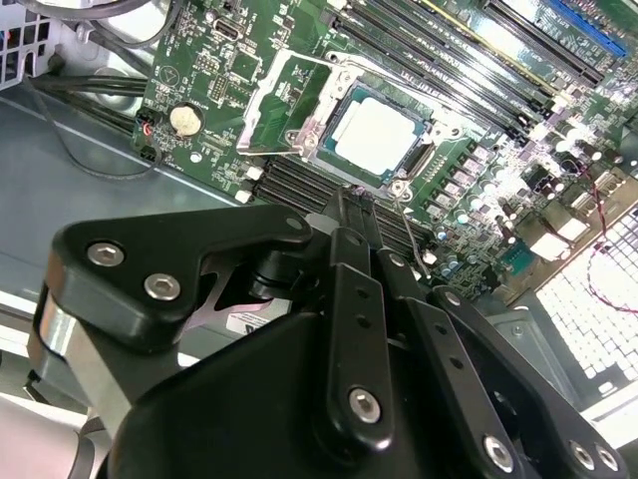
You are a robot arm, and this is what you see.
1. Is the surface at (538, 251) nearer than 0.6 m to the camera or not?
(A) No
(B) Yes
(B) Yes
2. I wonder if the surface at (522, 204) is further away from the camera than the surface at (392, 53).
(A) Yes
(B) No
(A) Yes
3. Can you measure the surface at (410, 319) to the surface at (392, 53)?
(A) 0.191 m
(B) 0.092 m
(A) 0.191 m
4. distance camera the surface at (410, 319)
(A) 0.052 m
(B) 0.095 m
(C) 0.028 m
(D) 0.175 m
(B) 0.095 m
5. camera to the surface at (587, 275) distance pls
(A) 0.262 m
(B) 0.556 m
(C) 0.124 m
(A) 0.262 m
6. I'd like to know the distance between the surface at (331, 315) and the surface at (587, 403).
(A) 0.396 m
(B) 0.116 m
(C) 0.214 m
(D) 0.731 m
(C) 0.214 m
